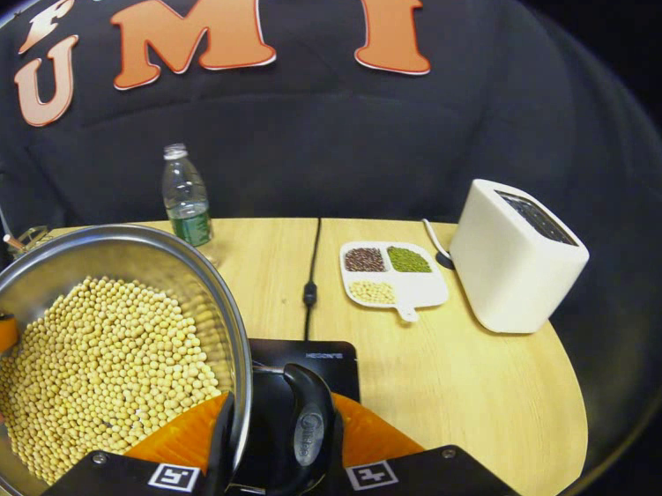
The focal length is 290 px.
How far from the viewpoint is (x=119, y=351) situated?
15.4 cm

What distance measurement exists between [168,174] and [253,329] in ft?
0.843

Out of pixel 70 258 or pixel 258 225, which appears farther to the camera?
pixel 258 225

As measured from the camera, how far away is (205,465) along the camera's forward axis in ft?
0.185

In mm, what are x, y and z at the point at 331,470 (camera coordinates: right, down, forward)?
(5, 76, 61)

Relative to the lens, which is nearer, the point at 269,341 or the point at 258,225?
the point at 269,341

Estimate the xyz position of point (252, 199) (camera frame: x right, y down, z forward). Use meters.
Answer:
(-0.168, -0.123, 0.596)

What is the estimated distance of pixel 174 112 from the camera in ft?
1.458

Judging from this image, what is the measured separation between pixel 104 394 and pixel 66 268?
13.9 centimetres

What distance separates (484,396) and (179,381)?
30.5 centimetres

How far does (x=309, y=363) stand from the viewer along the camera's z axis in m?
0.229

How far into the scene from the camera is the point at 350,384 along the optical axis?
8.27 inches

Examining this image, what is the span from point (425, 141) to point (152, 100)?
55.8 centimetres

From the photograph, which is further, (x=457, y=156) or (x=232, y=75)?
(x=457, y=156)

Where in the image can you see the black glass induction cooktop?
(313,359)

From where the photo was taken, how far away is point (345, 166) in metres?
0.554

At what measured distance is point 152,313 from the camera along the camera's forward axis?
18.7 cm

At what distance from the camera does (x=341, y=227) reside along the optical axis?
0.531 metres
